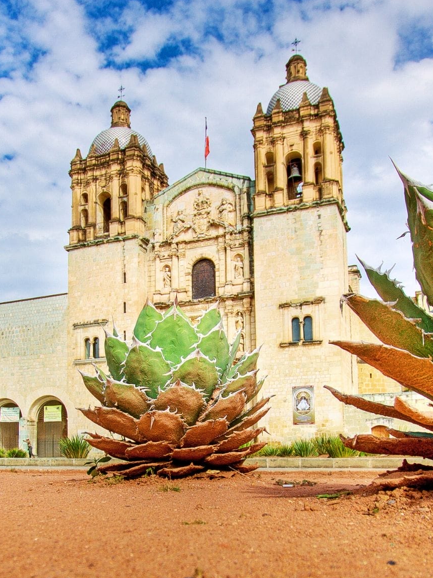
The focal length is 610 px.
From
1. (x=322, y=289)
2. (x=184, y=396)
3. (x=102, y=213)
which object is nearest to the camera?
(x=184, y=396)

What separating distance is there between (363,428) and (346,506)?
16649 mm

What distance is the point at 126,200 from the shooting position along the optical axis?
25084 mm

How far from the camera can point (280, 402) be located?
2040cm

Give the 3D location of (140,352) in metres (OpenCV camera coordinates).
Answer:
(-0.67, 0.55, 5.37)

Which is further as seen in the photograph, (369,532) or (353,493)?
(353,493)

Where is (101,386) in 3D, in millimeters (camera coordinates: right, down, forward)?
(-1159, 977, 6165)

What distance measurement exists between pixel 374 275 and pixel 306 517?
1763 mm

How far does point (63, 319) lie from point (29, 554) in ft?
74.7

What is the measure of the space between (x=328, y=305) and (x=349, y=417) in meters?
3.67

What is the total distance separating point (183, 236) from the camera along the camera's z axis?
24.2m

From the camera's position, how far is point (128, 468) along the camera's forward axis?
17.8 ft

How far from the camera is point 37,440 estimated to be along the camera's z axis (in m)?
24.9

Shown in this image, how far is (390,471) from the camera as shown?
13.8 feet

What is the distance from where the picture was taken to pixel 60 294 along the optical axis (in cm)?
2492

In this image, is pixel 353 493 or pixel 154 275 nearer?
pixel 353 493

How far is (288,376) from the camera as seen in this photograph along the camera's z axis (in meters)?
20.4

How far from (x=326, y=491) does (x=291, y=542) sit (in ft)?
6.61

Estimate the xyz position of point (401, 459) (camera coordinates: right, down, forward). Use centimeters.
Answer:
(294, 271, 977)

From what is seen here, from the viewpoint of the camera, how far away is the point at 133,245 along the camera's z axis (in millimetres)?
23999

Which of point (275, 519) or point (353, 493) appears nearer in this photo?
point (275, 519)

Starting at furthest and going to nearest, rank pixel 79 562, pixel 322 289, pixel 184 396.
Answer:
pixel 322 289, pixel 184 396, pixel 79 562

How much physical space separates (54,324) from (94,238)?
383cm
